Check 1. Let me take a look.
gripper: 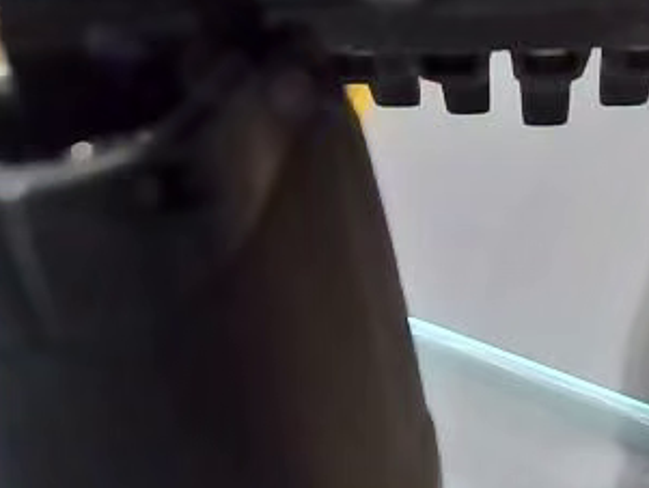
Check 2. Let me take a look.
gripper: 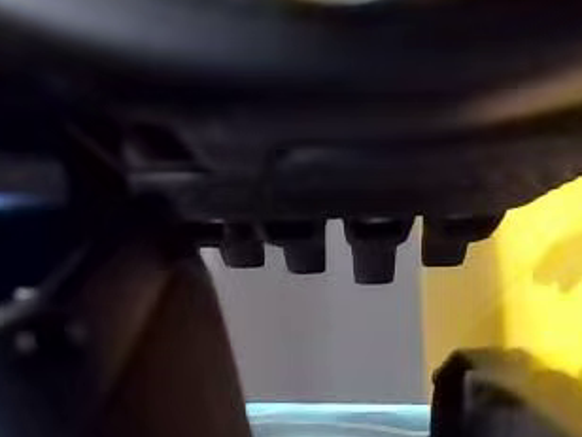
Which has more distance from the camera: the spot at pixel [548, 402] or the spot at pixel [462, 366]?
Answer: That would be the spot at pixel [462, 366].
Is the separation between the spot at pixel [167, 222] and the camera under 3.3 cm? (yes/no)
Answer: no
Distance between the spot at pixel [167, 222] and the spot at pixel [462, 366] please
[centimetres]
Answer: It comes to 12.0 cm.
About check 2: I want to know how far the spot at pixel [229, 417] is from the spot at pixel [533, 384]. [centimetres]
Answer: Approximately 8.7 cm.
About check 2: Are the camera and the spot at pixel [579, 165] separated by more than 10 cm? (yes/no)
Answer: no
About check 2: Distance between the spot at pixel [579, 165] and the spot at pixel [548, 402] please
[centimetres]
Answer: Somewhere around 7.3 cm.
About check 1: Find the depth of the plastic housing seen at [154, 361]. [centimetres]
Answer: About 5.0 cm from the camera.
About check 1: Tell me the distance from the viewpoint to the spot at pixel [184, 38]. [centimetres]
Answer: Its depth is about 4.9 cm.
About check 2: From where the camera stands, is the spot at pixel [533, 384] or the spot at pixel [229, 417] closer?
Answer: The nearer one is the spot at pixel [229, 417].
